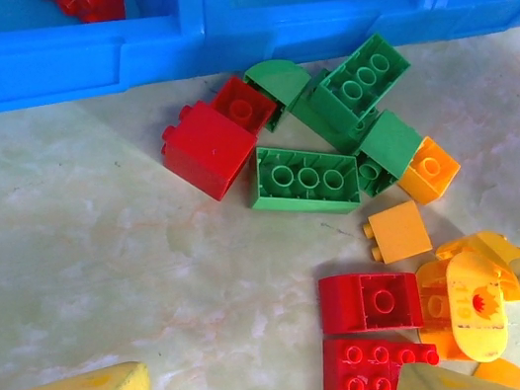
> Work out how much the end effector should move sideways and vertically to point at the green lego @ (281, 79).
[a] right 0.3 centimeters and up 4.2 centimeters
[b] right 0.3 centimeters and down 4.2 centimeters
a
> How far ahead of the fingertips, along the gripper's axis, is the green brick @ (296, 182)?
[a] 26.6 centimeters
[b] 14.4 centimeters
b
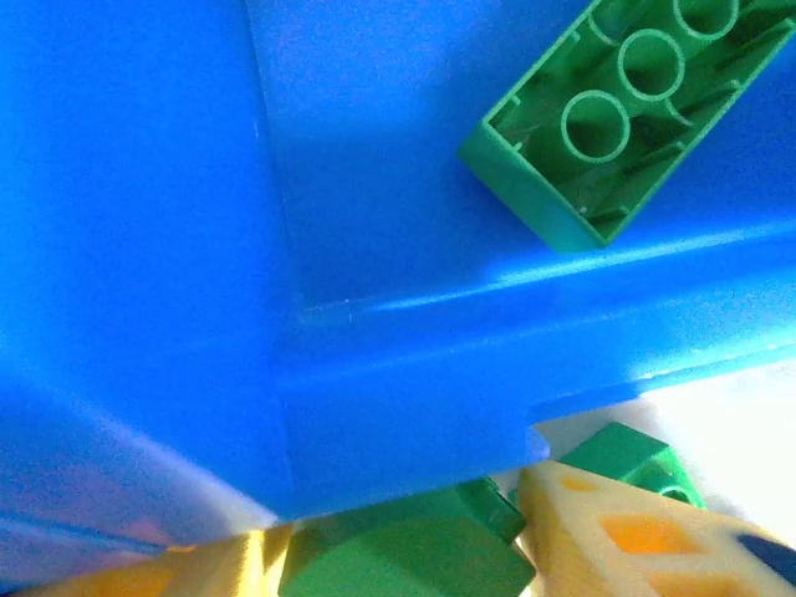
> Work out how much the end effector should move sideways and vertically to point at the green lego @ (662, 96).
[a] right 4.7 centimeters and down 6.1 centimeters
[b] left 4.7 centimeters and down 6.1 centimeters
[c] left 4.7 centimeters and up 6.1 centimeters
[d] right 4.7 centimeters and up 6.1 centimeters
d
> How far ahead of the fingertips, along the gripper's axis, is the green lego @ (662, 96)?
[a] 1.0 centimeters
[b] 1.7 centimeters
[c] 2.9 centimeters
c
